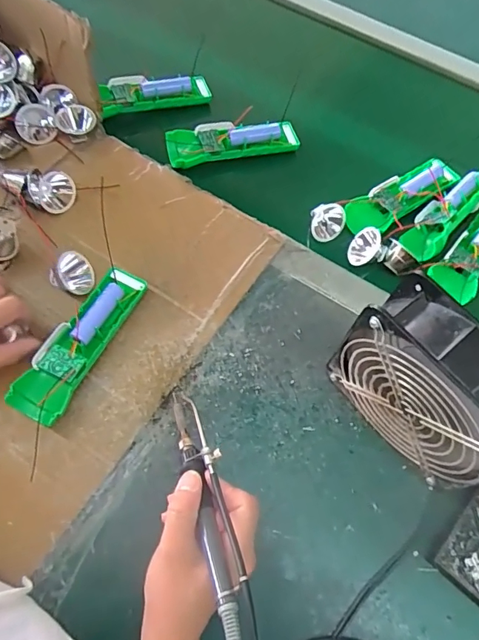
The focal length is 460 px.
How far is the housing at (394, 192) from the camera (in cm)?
55.6
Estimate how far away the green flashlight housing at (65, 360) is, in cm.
41.6
